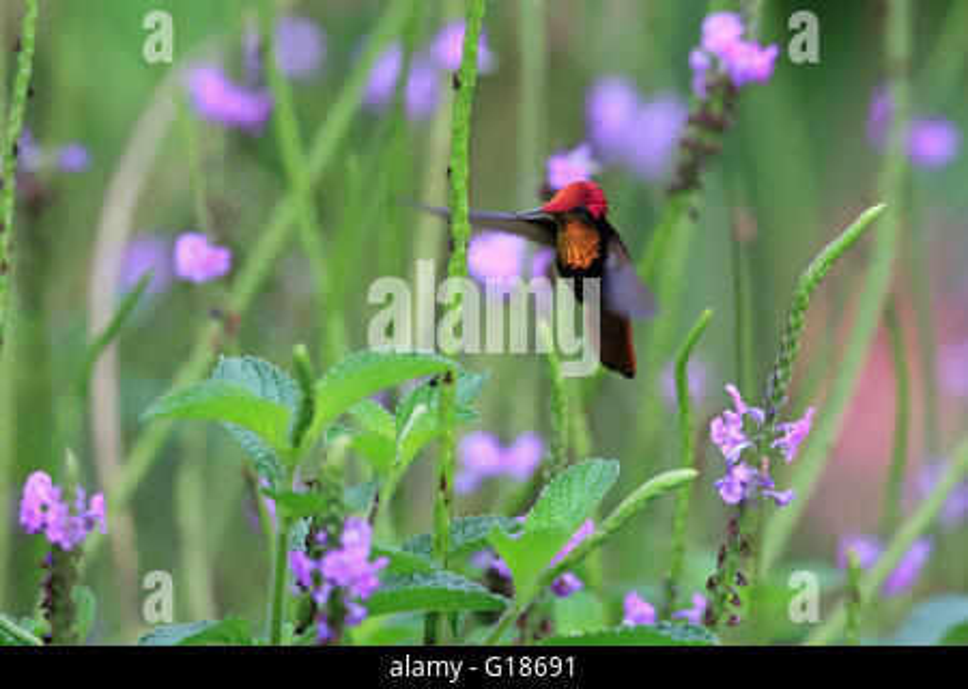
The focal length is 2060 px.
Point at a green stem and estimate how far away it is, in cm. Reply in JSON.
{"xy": [682, 466], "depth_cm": 75.8}
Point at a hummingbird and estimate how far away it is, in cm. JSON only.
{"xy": [584, 261], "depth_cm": 86.3}
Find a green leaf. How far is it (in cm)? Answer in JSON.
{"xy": [639, 636], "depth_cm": 65.4}
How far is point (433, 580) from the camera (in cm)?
65.5
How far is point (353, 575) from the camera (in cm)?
62.6
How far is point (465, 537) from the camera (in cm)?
70.1
